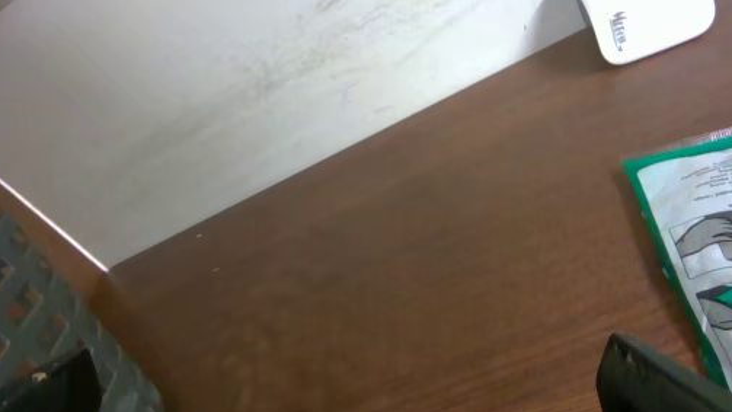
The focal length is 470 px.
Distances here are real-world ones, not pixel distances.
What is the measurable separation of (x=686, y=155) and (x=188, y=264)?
1.748 feet

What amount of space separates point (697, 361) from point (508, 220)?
0.160 m

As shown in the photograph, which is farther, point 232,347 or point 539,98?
point 539,98

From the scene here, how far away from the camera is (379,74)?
586mm

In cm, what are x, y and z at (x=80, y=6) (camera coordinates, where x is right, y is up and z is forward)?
(-33.8, 23.7, 53.6)

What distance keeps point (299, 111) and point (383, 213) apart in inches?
8.55

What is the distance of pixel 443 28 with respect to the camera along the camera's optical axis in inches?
22.03

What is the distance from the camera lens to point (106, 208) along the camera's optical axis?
2.216 feet

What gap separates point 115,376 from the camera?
12.11 inches

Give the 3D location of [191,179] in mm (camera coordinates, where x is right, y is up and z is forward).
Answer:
(-247, 37, 653)

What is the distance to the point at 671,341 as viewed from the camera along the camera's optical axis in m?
0.240

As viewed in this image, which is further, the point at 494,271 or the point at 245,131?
the point at 245,131

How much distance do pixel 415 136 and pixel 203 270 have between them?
30.4 centimetres

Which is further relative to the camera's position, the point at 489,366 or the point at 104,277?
the point at 104,277

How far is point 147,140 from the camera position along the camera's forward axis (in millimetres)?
622

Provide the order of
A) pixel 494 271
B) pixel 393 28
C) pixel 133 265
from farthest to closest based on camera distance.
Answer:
pixel 133 265, pixel 393 28, pixel 494 271

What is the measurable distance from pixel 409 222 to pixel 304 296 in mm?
115

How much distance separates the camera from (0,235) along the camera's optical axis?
276 millimetres

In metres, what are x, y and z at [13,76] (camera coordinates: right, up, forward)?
(-0.454, 0.167, 0.577)

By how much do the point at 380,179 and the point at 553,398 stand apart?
0.312m

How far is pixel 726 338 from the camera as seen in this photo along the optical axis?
8.54 inches

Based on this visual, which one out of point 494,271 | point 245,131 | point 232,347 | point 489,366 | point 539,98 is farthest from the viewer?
point 245,131

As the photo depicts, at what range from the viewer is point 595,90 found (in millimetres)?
447
